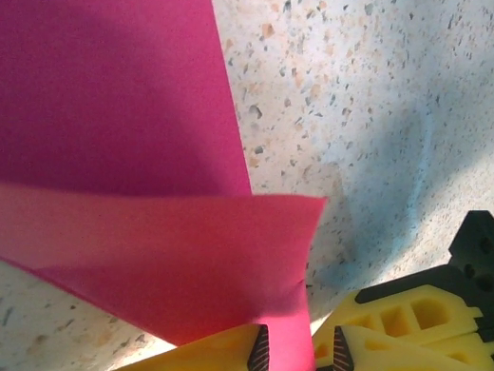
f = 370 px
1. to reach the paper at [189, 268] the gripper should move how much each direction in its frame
1.0 in left; 0.9 in up; 0.0 in forward
